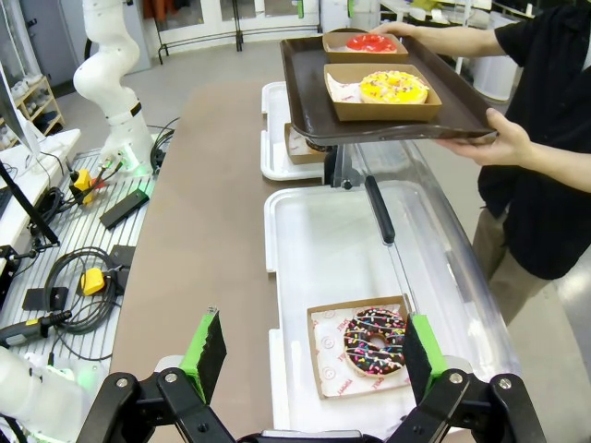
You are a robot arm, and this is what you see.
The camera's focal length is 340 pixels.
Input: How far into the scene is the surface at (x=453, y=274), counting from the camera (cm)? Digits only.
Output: 49.7
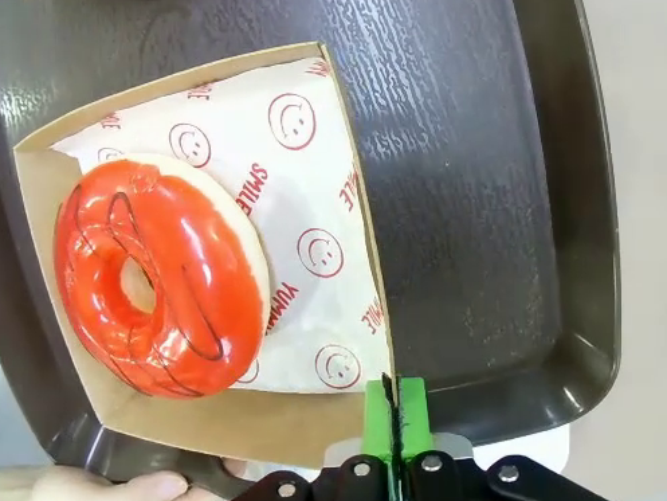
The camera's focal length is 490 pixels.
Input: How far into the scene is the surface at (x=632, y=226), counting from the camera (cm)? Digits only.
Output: 40.6
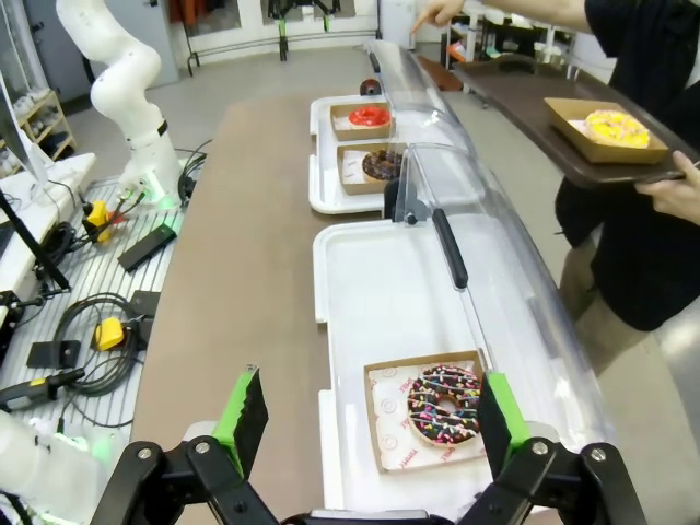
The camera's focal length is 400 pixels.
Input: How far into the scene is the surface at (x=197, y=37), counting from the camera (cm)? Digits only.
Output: 356.1
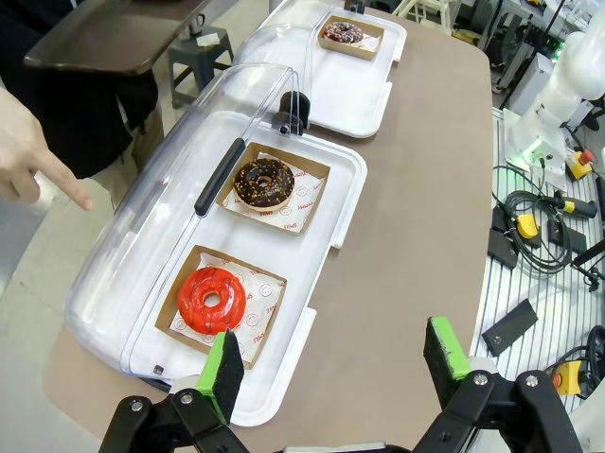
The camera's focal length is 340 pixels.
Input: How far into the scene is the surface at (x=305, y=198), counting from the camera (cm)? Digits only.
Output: 55.0
